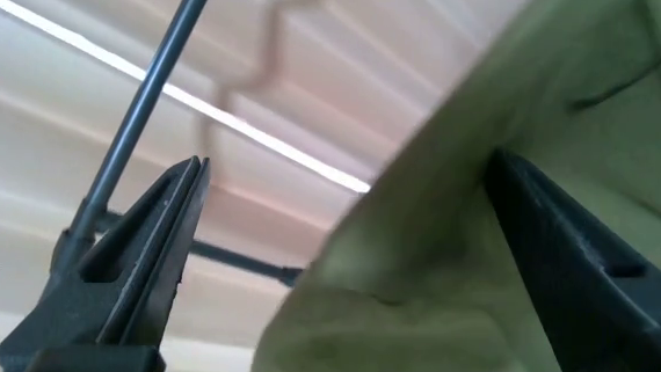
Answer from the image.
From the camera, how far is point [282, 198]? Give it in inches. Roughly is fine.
~29 in

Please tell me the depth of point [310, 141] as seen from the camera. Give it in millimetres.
~686 mm

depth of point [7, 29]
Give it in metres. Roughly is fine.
~0.43 m

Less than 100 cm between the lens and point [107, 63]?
yes

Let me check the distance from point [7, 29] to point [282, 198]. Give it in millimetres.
~465 mm

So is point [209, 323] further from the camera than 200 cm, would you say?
no

